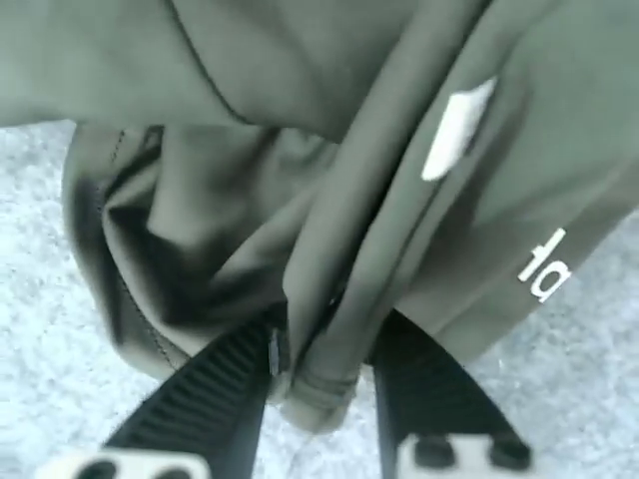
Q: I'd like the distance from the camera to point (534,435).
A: 20.5 centimeters.
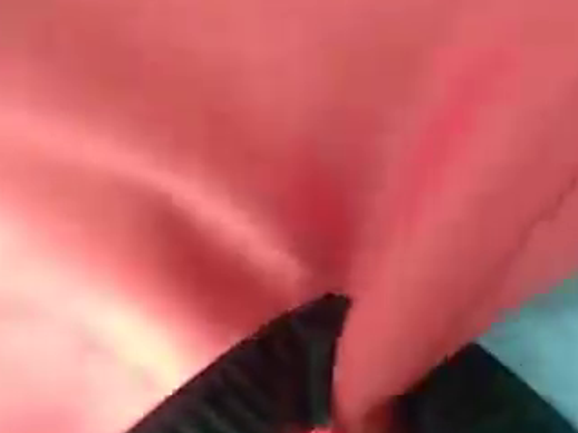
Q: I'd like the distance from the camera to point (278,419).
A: 10.7 centimeters.
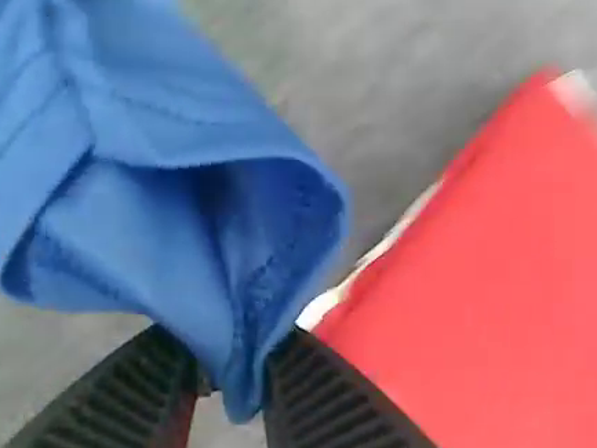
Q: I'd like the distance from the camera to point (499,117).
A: 26.1 centimeters.
